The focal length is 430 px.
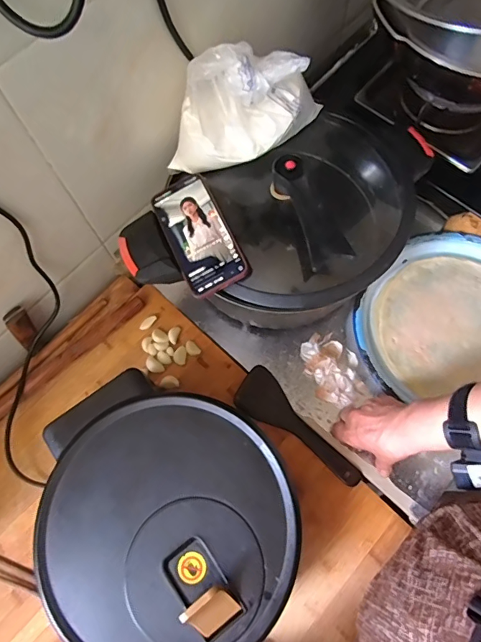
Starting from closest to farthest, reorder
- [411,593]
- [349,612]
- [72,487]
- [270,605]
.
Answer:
1. [411,593]
2. [270,605]
3. [72,487]
4. [349,612]

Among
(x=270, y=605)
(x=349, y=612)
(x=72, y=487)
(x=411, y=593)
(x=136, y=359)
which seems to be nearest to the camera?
(x=411, y=593)

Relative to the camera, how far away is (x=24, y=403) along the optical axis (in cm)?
63.4

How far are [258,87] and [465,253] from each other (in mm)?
434

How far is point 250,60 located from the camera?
1.529 ft

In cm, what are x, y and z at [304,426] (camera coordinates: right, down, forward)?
(9.3, 15.3, 61.9)

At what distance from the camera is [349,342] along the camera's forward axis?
67.0 cm

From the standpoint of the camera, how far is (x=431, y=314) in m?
0.666

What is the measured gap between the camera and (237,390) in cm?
63.4

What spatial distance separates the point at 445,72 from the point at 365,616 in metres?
0.658

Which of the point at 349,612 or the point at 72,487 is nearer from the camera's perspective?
the point at 72,487

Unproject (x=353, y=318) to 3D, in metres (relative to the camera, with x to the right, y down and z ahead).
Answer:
(0.171, -0.004, 0.648)

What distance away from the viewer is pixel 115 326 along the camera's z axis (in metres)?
0.671

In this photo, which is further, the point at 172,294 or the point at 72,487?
the point at 172,294

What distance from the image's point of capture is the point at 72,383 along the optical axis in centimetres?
65.5

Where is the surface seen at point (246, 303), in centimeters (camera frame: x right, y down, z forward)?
(0.8, -2.2, 53.7)

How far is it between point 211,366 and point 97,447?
0.208 m

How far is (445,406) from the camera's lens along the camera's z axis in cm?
45.7

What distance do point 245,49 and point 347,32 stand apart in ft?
1.529

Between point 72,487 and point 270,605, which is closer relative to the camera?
point 270,605

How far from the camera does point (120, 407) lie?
51.8 cm

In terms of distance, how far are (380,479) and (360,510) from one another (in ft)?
0.166

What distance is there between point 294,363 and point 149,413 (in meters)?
0.243
